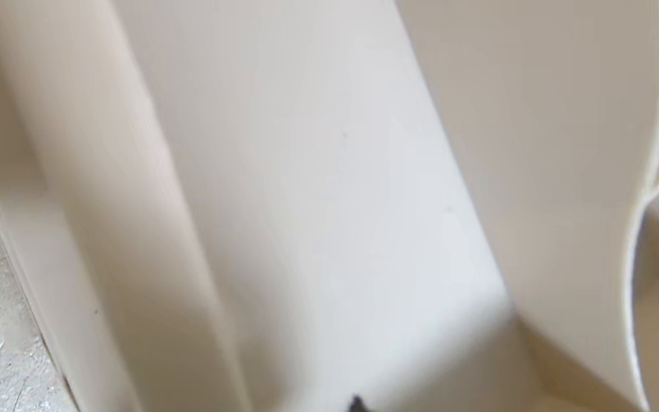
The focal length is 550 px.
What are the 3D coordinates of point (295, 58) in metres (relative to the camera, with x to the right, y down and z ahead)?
(-0.008, -0.029, 0.117)

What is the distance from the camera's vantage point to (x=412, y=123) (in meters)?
0.133

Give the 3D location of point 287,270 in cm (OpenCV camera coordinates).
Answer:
(-0.9, 1.2, 11.5)

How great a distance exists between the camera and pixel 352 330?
12.3 centimetres

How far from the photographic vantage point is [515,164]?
5.08 inches

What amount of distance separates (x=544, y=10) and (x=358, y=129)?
0.039 meters

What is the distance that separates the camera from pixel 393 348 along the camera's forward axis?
12.9 centimetres

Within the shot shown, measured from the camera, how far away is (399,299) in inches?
5.11

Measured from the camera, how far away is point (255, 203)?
0.111 meters

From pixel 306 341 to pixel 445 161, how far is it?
0.051m

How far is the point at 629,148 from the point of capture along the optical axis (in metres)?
0.113

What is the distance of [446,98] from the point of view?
13.3 centimetres

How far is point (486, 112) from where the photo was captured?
12.8 cm

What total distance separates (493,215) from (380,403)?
46 millimetres

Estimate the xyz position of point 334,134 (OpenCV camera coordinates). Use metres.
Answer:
(0.000, -0.015, 0.122)
